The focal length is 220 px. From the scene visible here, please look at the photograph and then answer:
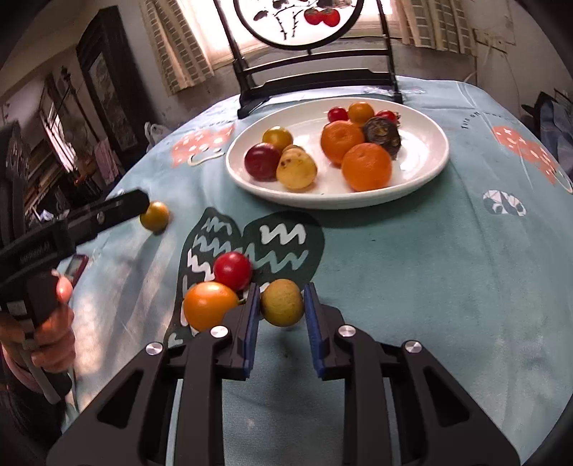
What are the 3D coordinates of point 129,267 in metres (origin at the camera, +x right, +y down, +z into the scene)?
(-0.185, 0.040, 0.215)

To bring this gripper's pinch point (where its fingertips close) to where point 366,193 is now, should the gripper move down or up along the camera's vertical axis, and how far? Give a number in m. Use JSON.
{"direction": "up", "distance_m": 0.064}

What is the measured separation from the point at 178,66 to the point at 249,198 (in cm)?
114.5

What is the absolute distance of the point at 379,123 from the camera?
0.194 meters

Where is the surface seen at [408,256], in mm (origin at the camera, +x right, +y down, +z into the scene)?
(88, 16, 137)

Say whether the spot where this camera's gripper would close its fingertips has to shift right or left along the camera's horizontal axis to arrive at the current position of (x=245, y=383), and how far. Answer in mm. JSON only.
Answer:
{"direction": "left", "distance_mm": 25}

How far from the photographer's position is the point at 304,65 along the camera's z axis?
2.773 feet

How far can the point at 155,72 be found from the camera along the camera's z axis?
102.5 centimetres

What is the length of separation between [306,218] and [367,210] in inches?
2.11

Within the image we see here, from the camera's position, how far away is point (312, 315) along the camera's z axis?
8.9 cm

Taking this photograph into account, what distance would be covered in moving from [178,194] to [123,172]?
1.913 m

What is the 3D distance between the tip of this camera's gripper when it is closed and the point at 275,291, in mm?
16

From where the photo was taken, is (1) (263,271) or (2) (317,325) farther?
(1) (263,271)

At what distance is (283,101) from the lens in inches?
17.70

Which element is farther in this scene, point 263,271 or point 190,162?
point 190,162

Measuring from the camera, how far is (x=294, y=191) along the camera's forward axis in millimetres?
204

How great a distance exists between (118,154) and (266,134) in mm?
1978

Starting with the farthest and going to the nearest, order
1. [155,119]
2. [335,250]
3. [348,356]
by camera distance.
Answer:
1. [155,119]
2. [335,250]
3. [348,356]

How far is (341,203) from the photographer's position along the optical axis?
151 millimetres

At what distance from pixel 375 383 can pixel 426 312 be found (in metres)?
0.085

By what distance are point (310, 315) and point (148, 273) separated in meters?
0.189

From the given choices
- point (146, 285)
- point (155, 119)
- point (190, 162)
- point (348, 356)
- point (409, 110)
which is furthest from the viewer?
point (155, 119)

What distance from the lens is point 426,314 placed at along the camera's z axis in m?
0.107

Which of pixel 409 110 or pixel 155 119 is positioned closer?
pixel 409 110

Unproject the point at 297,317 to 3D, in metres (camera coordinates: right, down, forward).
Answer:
(0.007, 0.046, 0.114)

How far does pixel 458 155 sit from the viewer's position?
0.575 ft

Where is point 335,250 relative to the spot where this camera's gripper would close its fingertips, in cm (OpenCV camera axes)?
(3.7, -2.5, 3.0)
